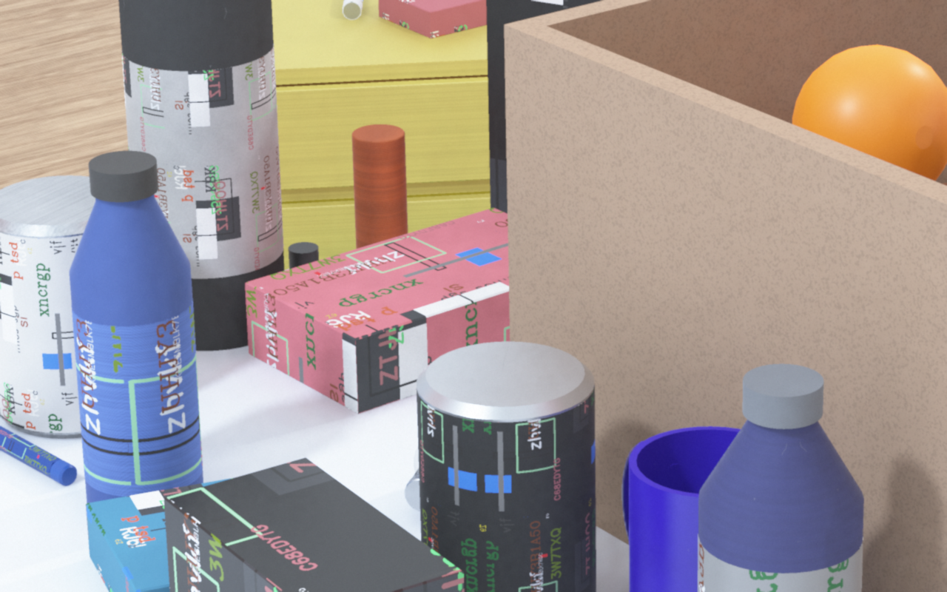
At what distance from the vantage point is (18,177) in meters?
4.300

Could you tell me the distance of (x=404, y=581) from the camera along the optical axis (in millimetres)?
1213

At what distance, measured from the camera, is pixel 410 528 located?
4.690 feet

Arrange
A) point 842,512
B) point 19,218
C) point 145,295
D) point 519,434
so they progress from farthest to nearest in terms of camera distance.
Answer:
point 19,218 → point 145,295 → point 519,434 → point 842,512

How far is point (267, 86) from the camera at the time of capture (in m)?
1.587

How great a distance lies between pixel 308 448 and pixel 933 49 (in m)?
0.357

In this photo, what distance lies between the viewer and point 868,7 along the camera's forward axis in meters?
1.500

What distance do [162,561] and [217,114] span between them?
301 millimetres

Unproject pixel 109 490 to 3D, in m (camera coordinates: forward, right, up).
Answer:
(1.433, -0.164, -0.088)

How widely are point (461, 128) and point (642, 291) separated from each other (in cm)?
155.8

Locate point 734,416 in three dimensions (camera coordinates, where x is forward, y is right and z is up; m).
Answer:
(1.322, 0.108, -0.050)

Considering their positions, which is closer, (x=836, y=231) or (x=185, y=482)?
(x=836, y=231)

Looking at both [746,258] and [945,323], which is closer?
[945,323]

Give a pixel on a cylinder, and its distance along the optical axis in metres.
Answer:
[379,183], 1.682 metres

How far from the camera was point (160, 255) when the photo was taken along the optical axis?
139.8cm

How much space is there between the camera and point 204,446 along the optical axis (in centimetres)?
151.3

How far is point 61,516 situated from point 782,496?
0.408 metres

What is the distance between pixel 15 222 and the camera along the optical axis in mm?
1487
